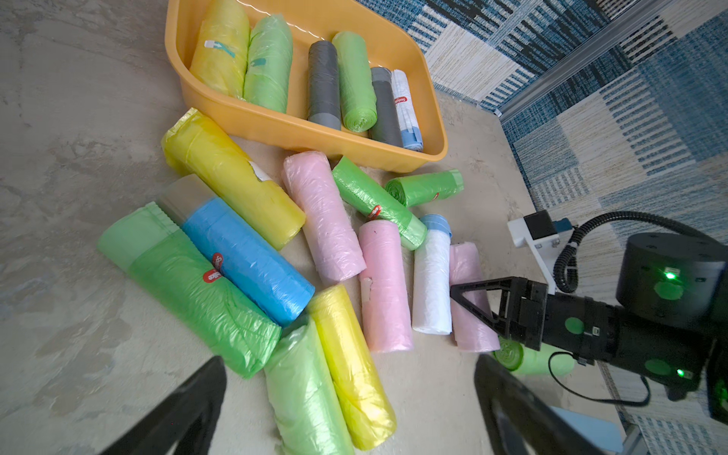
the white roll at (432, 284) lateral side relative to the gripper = right
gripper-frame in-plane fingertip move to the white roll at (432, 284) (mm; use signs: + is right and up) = (99, -120)
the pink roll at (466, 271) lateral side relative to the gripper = right
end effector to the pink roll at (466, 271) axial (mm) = 214
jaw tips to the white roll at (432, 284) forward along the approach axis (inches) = 7.3
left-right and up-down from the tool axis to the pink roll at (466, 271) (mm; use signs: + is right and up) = (155, -123)
